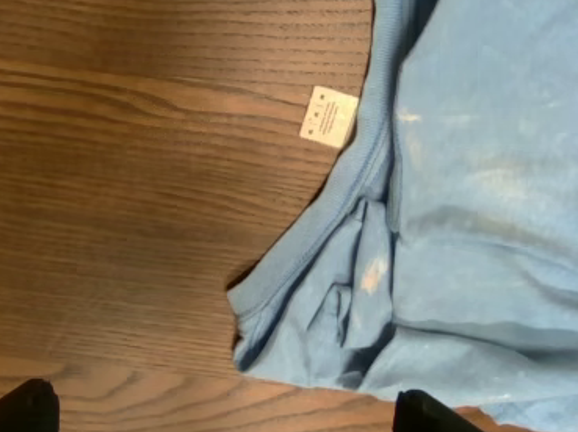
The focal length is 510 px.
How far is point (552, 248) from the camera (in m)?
0.274
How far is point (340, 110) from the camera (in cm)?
25.1
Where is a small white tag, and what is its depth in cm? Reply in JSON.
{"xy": [329, 118], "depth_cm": 25.2}
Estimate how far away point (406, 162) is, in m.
0.259
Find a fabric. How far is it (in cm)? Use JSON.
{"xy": [494, 274], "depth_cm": 27.9}
